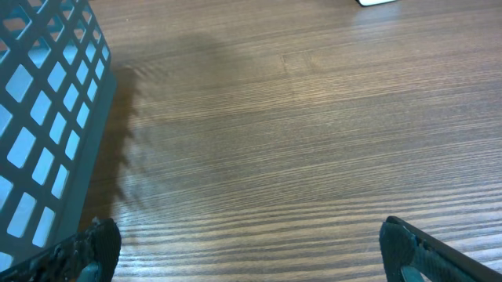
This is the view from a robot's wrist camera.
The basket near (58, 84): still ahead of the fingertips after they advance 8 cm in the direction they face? yep
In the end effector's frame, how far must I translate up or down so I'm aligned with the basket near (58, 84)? up by 2.2 cm
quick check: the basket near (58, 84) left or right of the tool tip left
